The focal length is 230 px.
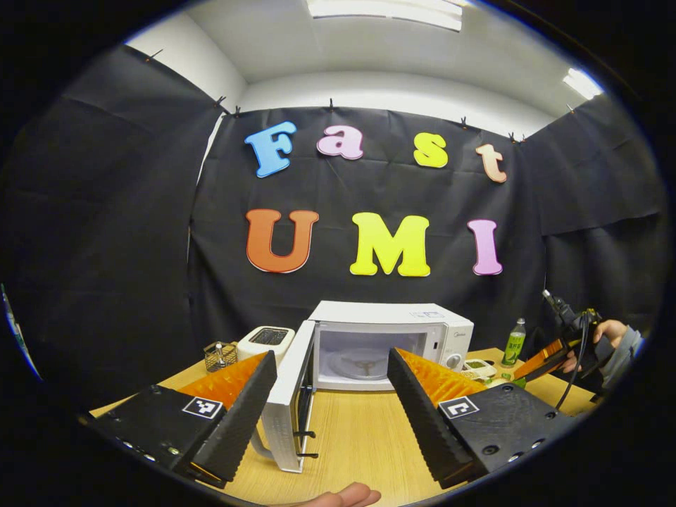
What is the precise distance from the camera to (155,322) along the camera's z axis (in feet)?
2.080

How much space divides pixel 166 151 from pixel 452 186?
1.306 meters

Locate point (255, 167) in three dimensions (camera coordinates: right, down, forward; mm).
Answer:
(-392, -464, 950)

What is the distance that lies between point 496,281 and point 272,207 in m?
1.076

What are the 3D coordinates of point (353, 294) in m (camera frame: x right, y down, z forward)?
(0.061, 0.189, 0.893)

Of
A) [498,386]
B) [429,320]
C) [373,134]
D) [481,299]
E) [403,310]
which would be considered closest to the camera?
[498,386]

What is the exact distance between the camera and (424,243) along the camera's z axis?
91.2 cm

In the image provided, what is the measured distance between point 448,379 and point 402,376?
1.16 inches

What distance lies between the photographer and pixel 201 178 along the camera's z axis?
878 millimetres

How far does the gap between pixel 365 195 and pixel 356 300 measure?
19.86 inches

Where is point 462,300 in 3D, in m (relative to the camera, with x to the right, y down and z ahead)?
(0.533, 0.226, 0.842)

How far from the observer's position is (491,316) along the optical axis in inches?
31.95

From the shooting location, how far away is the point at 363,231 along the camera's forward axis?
923mm

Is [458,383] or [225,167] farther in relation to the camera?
[225,167]

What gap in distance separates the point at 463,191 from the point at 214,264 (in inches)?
46.32

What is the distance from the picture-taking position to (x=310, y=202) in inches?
36.91

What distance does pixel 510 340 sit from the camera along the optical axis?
522 millimetres

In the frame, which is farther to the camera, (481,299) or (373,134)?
(373,134)

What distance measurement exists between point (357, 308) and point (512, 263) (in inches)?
31.75

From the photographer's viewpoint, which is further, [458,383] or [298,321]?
[298,321]

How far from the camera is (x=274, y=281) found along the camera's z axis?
2.874 feet

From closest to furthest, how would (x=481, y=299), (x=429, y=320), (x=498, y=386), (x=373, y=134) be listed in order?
(x=498, y=386) < (x=429, y=320) < (x=481, y=299) < (x=373, y=134)

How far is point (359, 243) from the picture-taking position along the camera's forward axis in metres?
0.917
